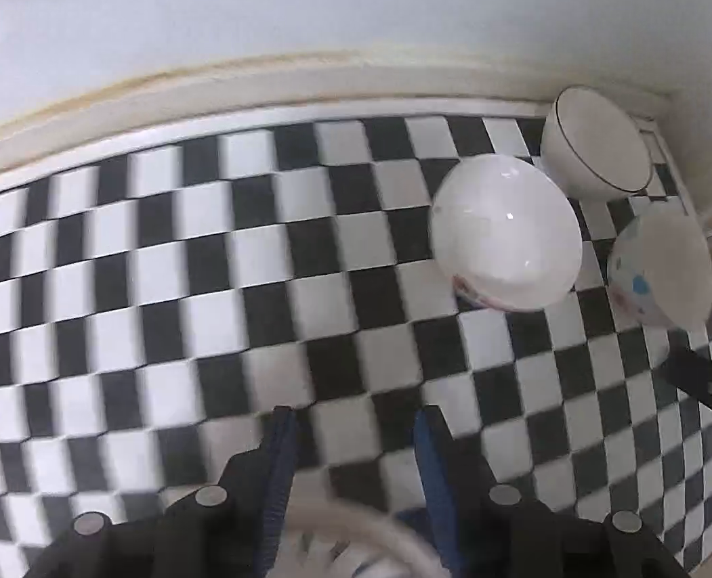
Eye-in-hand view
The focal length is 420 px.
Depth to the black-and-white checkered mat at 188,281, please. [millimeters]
About 268 millimeters
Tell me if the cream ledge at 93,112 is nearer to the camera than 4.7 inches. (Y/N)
N
